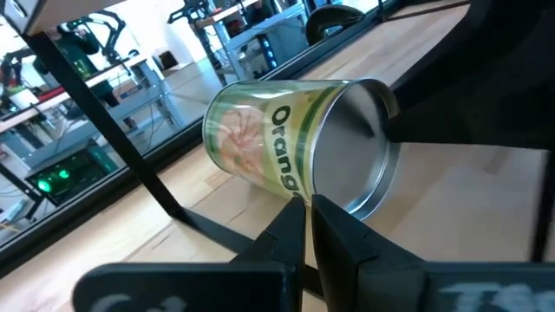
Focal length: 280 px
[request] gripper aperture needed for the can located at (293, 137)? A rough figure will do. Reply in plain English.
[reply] The true width of the can located at (293, 137) is 2 inches.
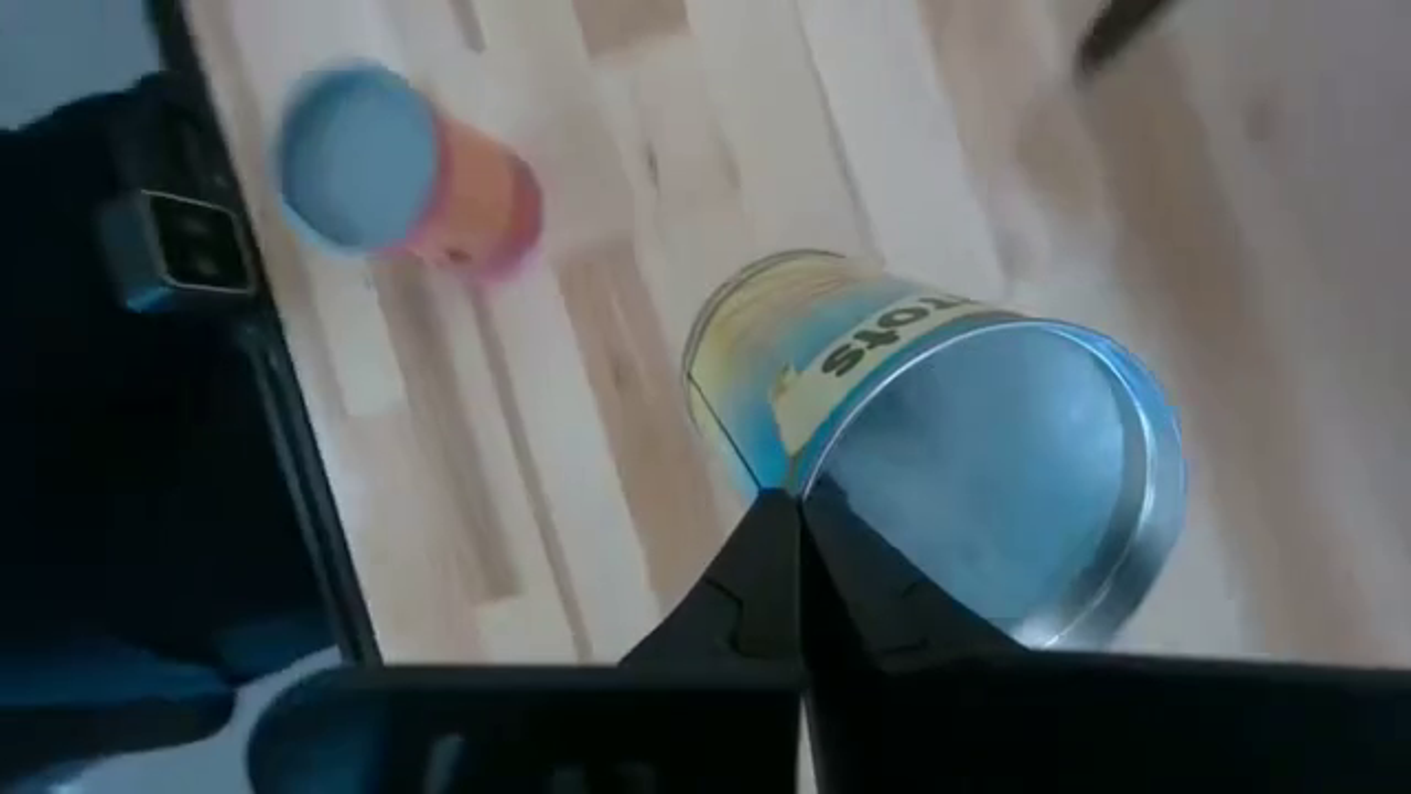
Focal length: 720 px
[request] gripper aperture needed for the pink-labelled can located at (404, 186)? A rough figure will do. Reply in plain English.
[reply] The true width of the pink-labelled can located at (404, 186) is 2 inches.
